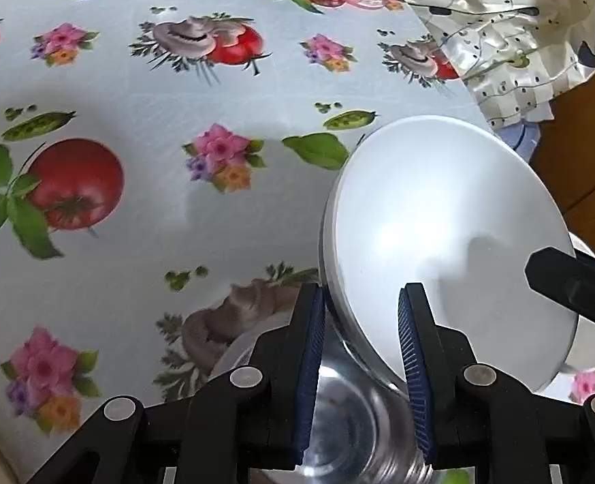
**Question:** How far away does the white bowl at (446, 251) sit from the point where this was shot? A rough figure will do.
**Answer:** 0.17 metres

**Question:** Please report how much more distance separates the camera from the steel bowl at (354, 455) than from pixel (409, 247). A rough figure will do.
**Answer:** 0.05 metres

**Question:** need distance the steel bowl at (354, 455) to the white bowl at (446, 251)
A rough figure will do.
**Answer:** 0.13 metres

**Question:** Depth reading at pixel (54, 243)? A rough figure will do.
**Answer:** 0.22 metres

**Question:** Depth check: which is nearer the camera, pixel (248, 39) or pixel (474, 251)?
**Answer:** pixel (474, 251)

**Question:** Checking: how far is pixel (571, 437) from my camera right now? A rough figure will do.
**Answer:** 0.06 metres

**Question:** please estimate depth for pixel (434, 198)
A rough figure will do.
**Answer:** 0.17 metres

